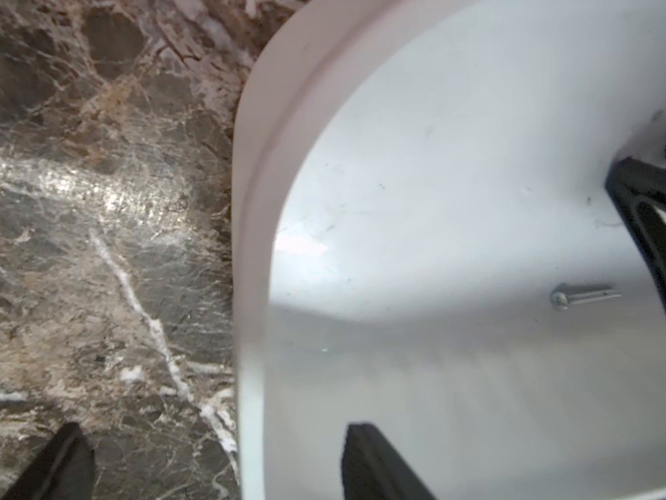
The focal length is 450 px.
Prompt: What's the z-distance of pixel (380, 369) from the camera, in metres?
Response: 0.203

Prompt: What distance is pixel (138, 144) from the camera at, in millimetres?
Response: 121

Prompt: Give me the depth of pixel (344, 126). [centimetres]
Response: 14.2

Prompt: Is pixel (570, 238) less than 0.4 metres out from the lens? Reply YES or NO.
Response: YES

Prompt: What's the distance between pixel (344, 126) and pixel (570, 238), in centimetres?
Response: 11.5

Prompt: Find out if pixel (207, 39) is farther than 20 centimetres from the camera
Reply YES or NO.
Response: NO

